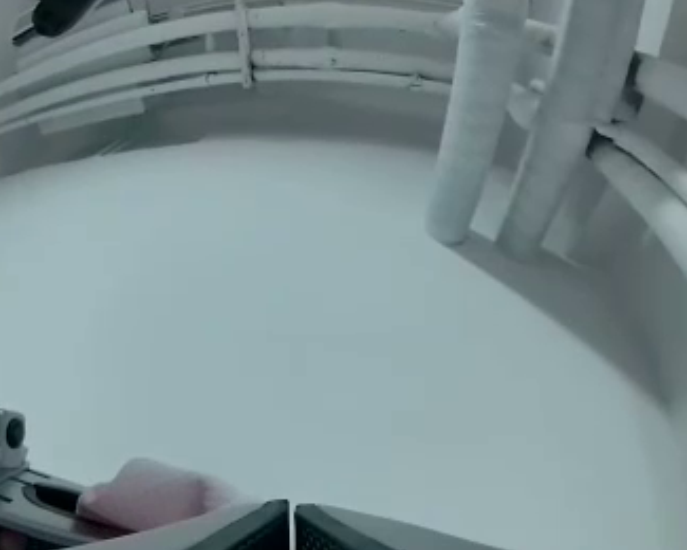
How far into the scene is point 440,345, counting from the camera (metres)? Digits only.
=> 0.58
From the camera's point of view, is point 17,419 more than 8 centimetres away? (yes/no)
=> yes
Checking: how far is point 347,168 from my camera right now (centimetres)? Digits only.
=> 115
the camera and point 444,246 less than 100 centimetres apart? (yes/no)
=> yes
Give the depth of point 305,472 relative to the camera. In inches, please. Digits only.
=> 15
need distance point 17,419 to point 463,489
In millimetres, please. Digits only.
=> 505
